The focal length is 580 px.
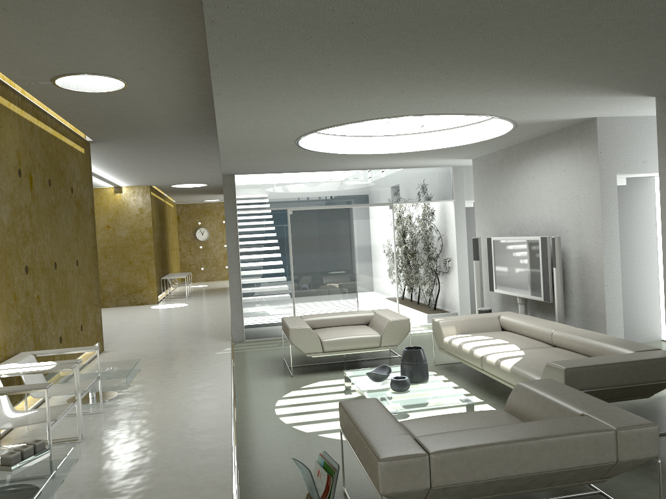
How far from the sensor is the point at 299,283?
9.46m

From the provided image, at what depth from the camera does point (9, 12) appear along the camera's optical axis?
401 cm

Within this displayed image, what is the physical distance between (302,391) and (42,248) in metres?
3.35

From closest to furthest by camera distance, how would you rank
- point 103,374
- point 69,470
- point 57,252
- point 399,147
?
point 69,470 → point 103,374 → point 57,252 → point 399,147

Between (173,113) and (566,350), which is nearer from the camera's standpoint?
(566,350)

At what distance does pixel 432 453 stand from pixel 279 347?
236 inches

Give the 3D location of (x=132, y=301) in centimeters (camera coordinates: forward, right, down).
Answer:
(1588, -552, 142)

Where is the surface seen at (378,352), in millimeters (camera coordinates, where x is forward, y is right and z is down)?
(7836, 614, 1401)

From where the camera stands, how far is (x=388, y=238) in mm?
9719

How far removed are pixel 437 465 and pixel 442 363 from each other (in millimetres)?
4355

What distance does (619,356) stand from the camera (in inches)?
173

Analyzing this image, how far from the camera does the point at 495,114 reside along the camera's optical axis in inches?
219

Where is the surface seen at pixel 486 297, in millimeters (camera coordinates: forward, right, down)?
(8908, 2376, 748)

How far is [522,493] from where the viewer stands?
2992 mm

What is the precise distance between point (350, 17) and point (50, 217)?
5328 mm

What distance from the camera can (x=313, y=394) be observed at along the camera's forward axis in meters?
5.93

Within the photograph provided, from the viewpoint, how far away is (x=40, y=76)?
18.0 feet

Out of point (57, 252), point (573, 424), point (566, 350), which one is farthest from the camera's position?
point (57, 252)

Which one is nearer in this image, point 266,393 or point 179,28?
point 179,28

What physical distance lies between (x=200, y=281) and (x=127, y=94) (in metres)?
18.2

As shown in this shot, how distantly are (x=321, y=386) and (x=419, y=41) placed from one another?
4032mm

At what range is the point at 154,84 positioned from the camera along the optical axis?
19.6 ft

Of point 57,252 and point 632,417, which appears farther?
point 57,252
